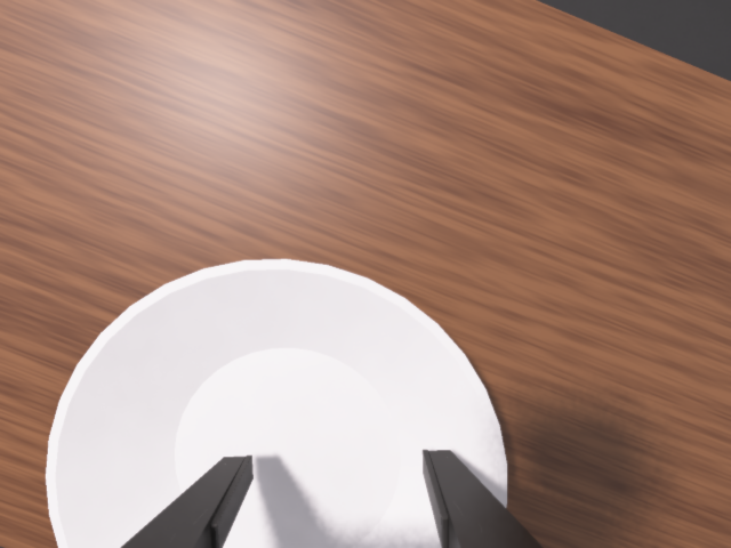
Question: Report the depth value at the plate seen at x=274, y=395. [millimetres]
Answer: 149 mm

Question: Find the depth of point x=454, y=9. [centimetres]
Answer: 14.2 cm

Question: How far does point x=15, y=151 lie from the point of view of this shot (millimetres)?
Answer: 147 mm

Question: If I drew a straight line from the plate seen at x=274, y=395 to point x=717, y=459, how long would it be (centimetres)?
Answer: 16.5 cm

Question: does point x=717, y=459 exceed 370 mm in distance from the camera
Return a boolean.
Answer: false

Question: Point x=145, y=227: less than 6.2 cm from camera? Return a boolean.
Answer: false

